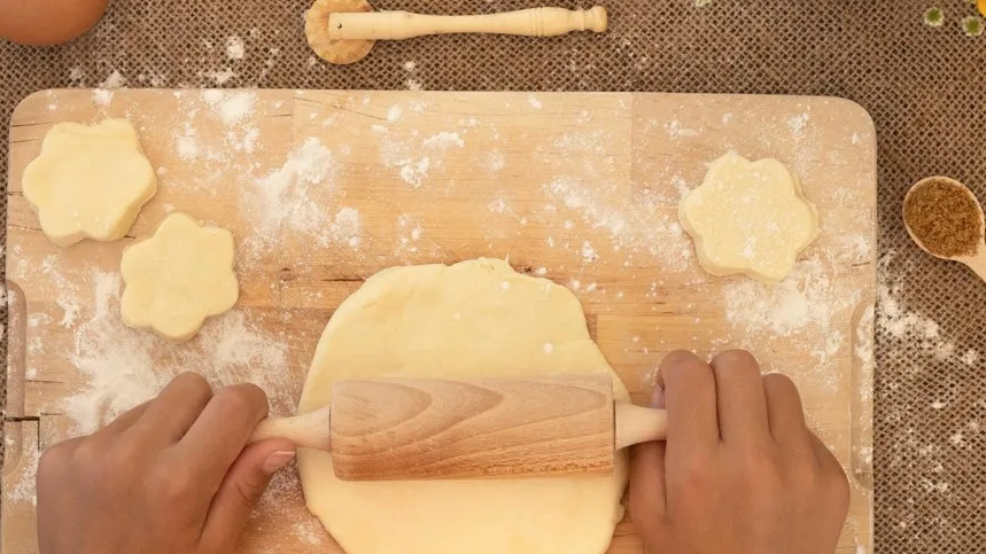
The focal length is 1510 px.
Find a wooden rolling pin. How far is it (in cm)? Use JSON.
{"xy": [470, 427], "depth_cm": 58.5}
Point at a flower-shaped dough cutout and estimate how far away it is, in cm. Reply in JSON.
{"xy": [748, 218], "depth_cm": 62.1}
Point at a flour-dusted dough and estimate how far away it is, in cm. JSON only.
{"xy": [460, 516], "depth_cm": 61.4}
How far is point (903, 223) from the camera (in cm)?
65.6
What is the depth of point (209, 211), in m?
0.636
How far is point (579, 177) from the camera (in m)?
0.634
